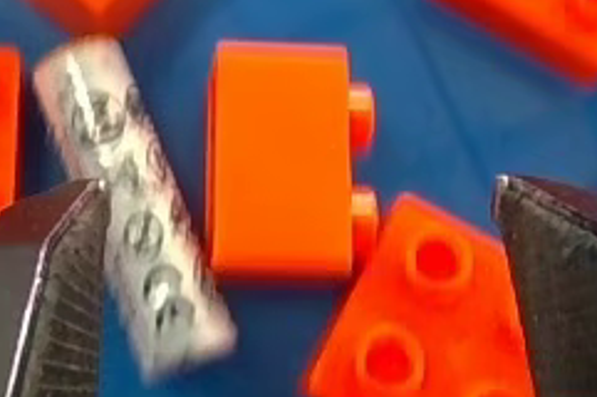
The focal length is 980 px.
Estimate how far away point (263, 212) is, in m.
0.132
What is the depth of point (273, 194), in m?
0.132
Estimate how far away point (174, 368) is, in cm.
13.2
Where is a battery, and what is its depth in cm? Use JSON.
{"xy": [172, 306], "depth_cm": 13.0}
